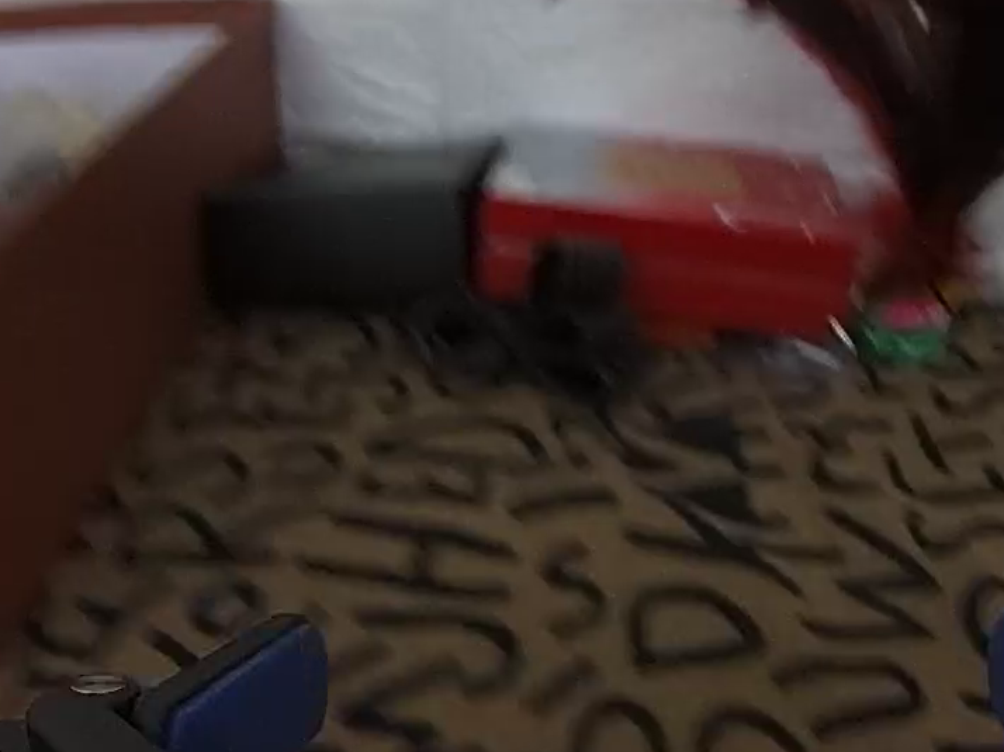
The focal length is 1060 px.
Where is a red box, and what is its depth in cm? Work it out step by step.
Location: (757, 243)
Endpoints: (479, 219), (864, 257)
Size in pixels = sqrt((864 - 479)^2 + (257 - 219)^2) = 387 px
Physical size: about 13.7 cm
Distance from the camera = focal length * physical size / size in pixels = 1060 * 13.7 / 387 = 37.5 cm
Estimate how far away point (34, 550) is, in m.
0.26
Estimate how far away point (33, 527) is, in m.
0.26
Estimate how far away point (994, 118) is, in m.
0.34
